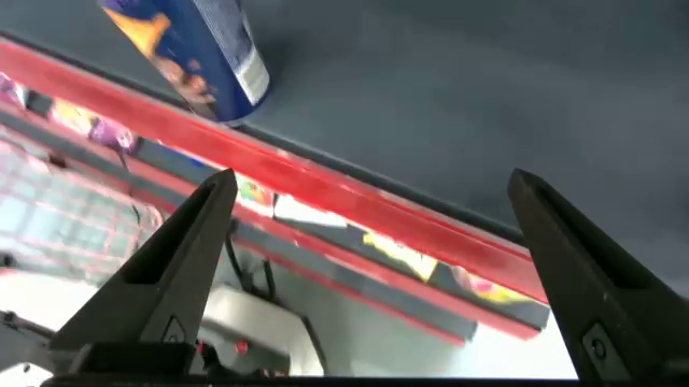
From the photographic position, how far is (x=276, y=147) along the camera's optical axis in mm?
254

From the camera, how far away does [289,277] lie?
1103mm

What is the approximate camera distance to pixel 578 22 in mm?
279

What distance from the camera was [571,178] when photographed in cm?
23.6

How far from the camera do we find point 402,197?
9.38 inches

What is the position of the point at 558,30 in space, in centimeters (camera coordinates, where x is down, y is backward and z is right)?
(-13.0, -27.7, 16.6)

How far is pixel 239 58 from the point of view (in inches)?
8.48

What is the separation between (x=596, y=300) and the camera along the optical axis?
0.264 feet

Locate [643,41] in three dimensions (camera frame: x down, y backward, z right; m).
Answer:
(-0.117, -0.270, 0.225)

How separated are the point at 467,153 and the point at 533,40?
11.5cm

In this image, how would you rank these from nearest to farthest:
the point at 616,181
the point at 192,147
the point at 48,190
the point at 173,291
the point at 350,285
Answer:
1. the point at 173,291
2. the point at 616,181
3. the point at 192,147
4. the point at 350,285
5. the point at 48,190

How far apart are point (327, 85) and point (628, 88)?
21.9 cm

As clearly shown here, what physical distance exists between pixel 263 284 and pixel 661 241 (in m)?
0.988

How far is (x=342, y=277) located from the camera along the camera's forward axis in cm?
104.2

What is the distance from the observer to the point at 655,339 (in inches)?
2.63

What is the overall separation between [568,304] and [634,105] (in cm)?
23.6

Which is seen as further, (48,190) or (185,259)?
(48,190)

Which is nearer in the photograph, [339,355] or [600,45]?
[600,45]

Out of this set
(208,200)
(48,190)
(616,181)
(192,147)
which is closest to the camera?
(208,200)

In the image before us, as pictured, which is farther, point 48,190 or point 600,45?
point 48,190

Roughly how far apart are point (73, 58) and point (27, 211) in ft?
4.543

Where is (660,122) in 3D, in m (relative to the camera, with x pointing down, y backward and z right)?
(-0.051, -0.247, 0.218)

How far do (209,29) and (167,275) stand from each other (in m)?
0.155
